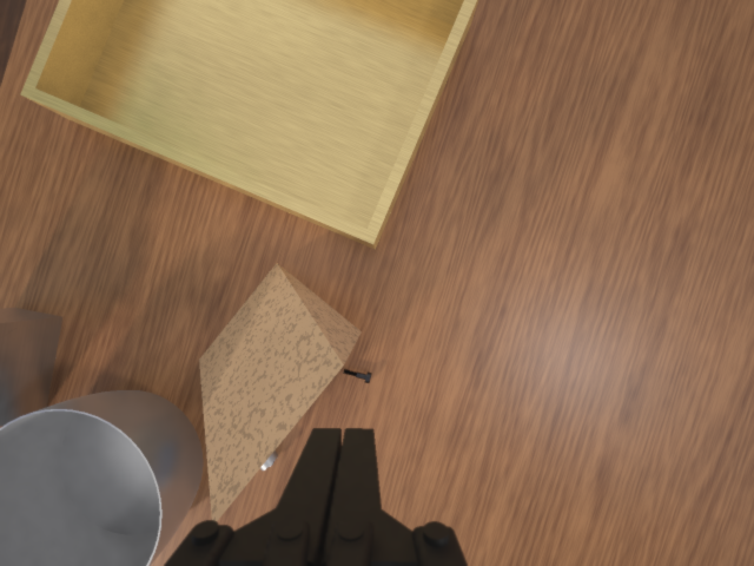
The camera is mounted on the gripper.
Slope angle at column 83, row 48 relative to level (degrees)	90
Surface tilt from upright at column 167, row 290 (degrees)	90
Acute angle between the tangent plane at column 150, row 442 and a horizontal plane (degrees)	89
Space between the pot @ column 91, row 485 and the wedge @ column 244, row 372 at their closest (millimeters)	31
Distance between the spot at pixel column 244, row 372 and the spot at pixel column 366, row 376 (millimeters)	84
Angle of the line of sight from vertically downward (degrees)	2
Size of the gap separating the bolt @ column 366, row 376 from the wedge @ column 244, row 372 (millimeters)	7
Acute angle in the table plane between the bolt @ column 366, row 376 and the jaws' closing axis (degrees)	14
